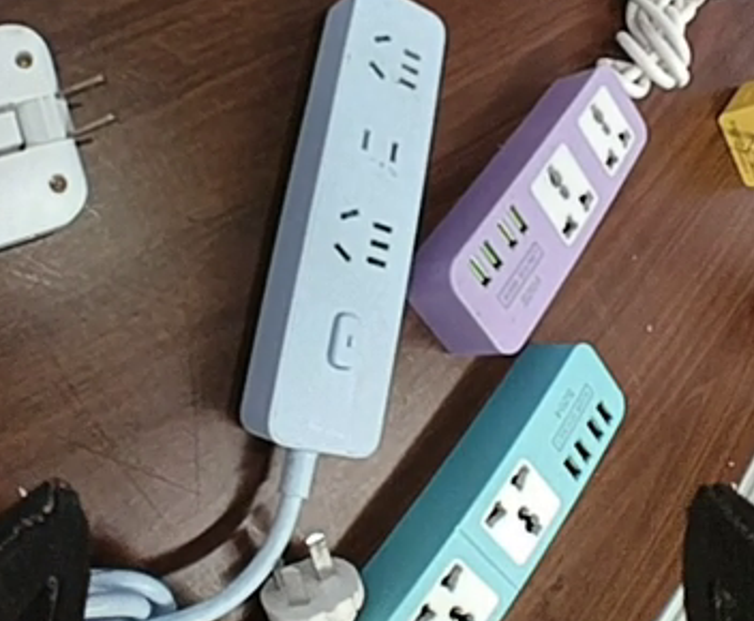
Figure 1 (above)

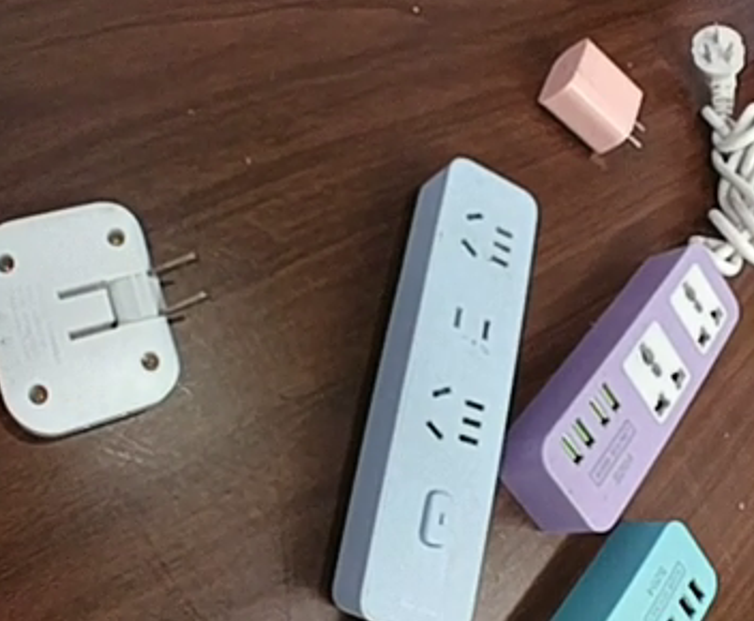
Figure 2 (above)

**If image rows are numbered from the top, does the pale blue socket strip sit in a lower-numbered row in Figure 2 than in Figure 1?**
No

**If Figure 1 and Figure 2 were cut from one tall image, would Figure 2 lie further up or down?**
Up

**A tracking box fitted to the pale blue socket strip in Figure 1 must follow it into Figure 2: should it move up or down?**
Down

